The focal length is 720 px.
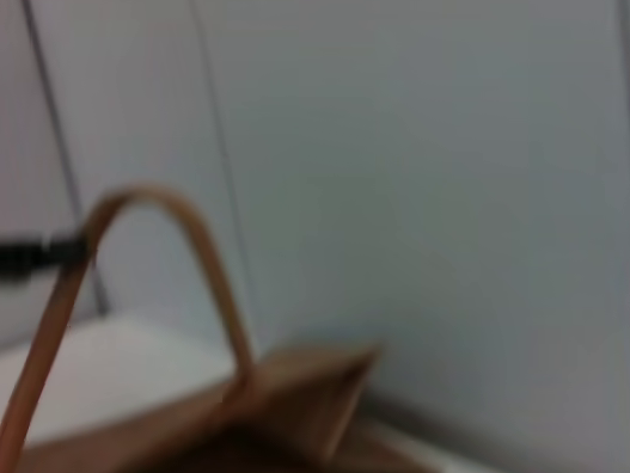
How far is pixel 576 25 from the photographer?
0.389 metres

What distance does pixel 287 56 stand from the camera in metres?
0.557

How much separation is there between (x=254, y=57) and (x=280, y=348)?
0.868 feet

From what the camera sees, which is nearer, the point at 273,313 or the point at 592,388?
the point at 592,388

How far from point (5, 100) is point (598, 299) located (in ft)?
2.544

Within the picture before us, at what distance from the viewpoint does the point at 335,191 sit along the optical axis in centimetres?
56.0

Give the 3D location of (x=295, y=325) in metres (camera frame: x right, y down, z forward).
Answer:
(-0.018, 0.082, 0.662)

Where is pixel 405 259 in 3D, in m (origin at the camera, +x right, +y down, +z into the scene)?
(0.066, 0.017, 0.524)

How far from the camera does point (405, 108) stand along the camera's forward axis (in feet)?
1.579

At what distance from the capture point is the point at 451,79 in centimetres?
45.0

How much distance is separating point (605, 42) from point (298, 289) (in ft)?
1.123

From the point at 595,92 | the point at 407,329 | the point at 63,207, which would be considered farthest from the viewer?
the point at 63,207

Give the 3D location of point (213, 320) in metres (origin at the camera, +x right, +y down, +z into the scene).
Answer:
(-0.110, 0.092, 0.786)

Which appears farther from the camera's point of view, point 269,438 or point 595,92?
point 269,438

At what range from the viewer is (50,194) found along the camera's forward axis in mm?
965

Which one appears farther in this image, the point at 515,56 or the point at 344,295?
the point at 344,295

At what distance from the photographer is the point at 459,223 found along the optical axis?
18.74 inches

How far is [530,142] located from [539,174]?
0.77 inches

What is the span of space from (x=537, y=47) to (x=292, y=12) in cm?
20.1

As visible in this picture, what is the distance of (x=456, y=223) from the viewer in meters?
0.478

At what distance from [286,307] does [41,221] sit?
0.456 meters

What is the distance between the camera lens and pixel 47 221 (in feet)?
3.166

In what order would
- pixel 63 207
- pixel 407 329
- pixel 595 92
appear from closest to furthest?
pixel 595 92 → pixel 407 329 → pixel 63 207
